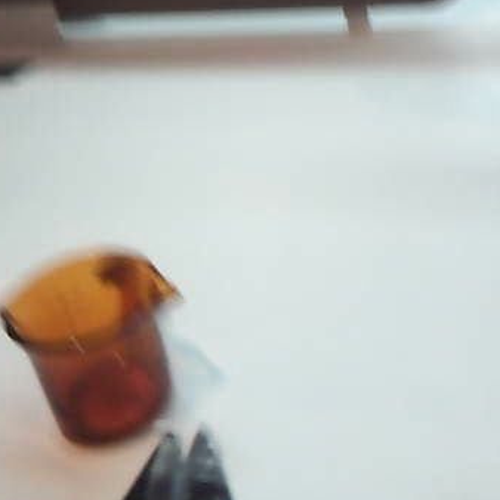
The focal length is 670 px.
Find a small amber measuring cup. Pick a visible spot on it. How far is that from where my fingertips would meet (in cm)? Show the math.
Where the fingertips would meet: at (188, 444), depth ≈ 9.6 cm
Small amber measuring cup: at (83, 321), depth ≈ 28.3 cm
Forward = object depth - fingertip depth = 28.3 - 9.6 = 18.7 cm
Right of the fingertips ≈ -6.1 cm
Down from the fingertips ≈ 2.1 cm
Straight-line distance = sqrt(forward^2 + right^2 + down^2) = sqrt(18.7^2 + (-6.1)^2 + 2.1^2) = 19.8 cm
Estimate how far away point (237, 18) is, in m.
0.754
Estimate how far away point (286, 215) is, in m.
0.402
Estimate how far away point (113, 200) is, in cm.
44.2
